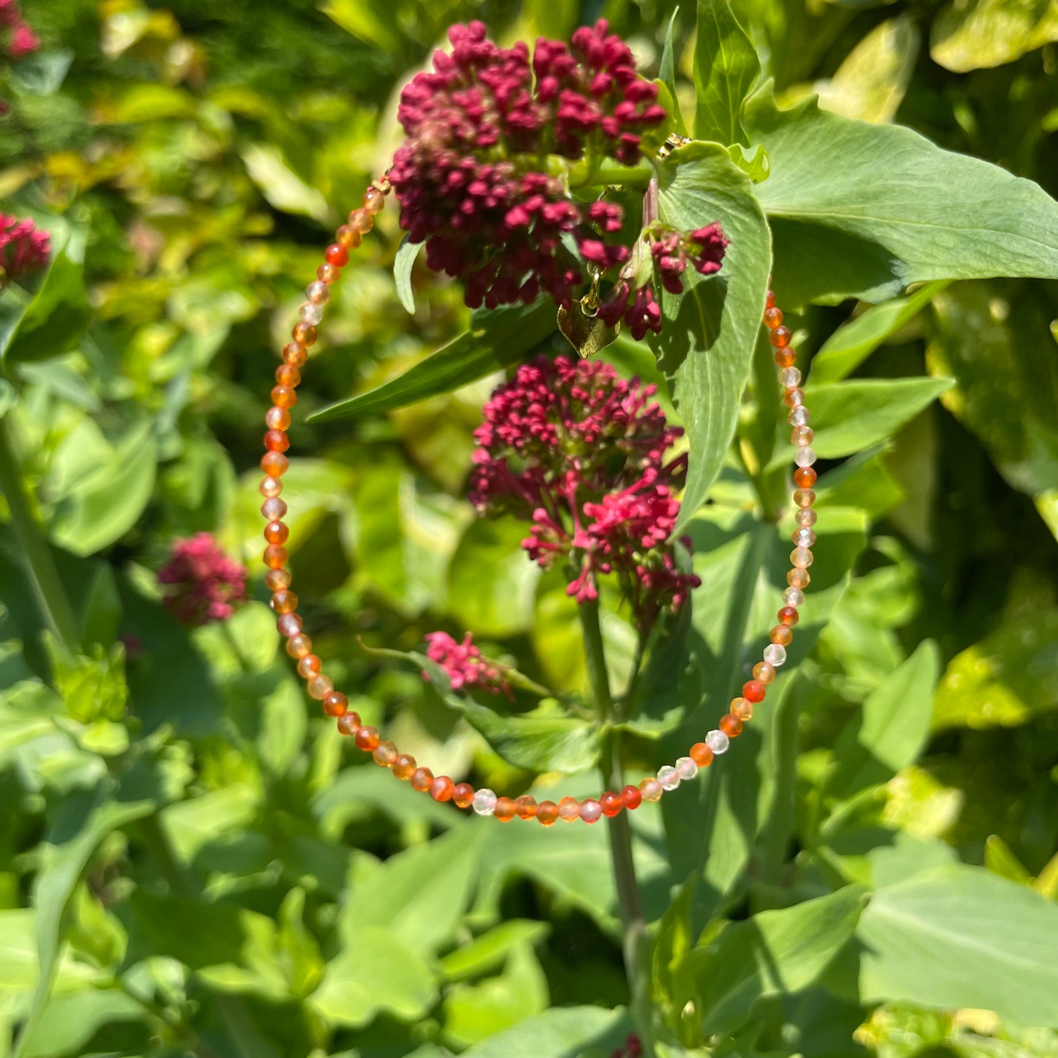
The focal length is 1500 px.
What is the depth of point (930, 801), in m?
0.54
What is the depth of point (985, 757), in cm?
54.5
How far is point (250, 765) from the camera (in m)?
0.51
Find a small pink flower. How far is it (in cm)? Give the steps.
Pixel: (202, 581)
Opposite edges: (183, 539), (219, 620)
Size in the image = √((219 - 183)² + (620 - 539)²) = 89 px
Real size ≈ 2.8 cm
Depth = focal length · real size / size in the image = 1500 · 2.8 / 89 = 47.2 cm
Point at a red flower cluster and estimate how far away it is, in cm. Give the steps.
Pixel: (506, 154)
Opposite edges: (468, 304), (601, 20)
Size in the image = √((601 - 468)² + (304 - 20)²) = 314 px
Real size ≈ 5.3 cm
Depth = focal length · real size / size in the image = 1500 · 5.3 / 314 = 25.3 cm
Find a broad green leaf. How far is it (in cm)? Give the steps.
Pixel: (711, 308)
Opposite edges: (679, 530), (717, 146)
Size in the image = √((717 - 679)² + (530 - 146)²) = 386 px
Real size ≈ 6.8 cm
Depth = focal length · real size / size in the image = 1500 · 6.8 / 386 = 26.4 cm
